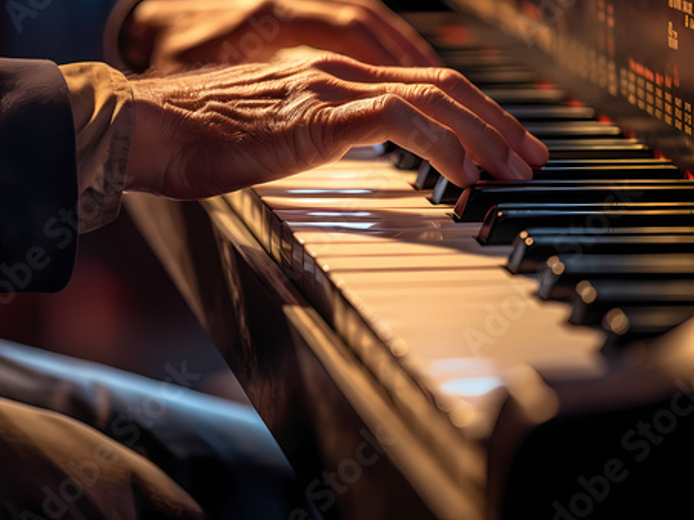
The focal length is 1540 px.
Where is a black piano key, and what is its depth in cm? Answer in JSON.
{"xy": [559, 175], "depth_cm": 58.2}
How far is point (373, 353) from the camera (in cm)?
46.5
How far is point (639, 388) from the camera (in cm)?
40.4
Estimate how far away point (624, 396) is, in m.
0.404
